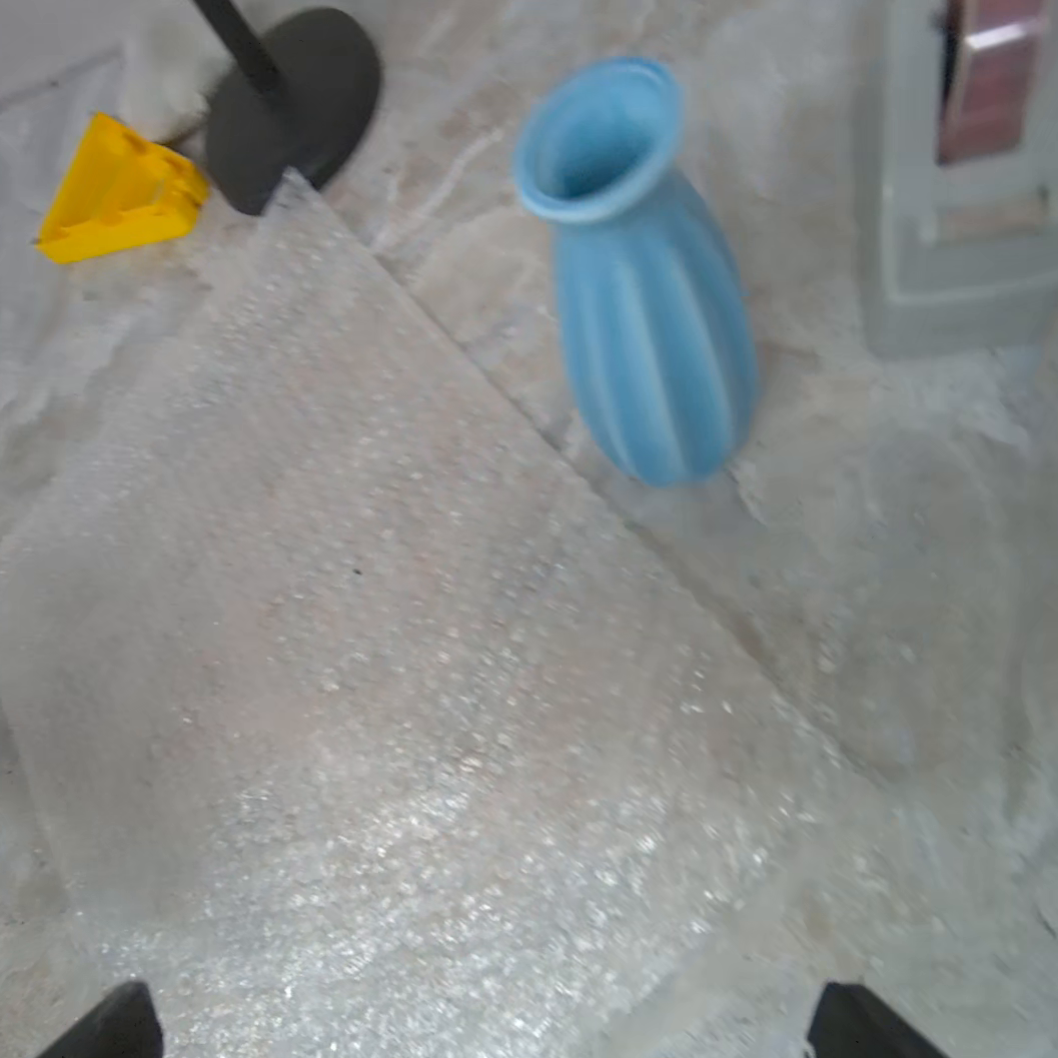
Measure the width of the blue vase at 646,303 from the image. Report lengths in cm. No need to be exact. Answer in JSON.
=> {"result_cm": 5}
From the camera, how far is the bubble wrap at 365,669, in cm? No need to be exact. Answer in JSON.
=> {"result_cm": 30}
what depth is the tape dispenser at 968,180 at
Report lengths in cm. No need to be exact. Answer in JSON.
=> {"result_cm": 21}
Estimate the distance between the camera and the blue vase at 646,303. Report lengths in cm. No need to be exact. Answer in JSON.
=> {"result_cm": 20}
Distance of the bubble wrap at 365,669 relative to the blue vase at 646,303, in cm? No need to be exact. Answer in JSON.
=> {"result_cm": 18}
